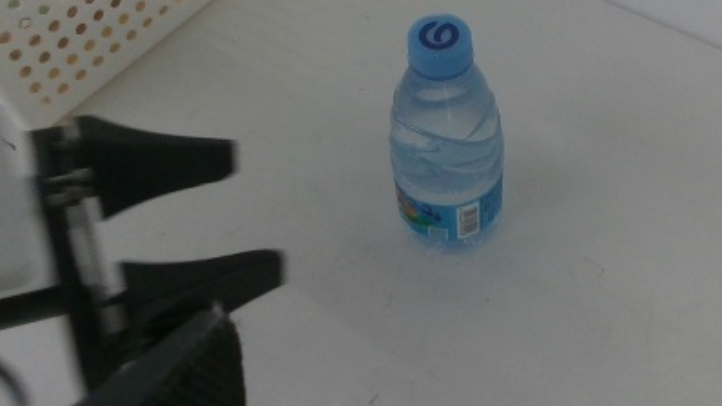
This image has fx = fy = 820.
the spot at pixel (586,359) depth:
0.468m.
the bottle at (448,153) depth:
0.422m.
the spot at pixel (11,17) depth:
0.520m.
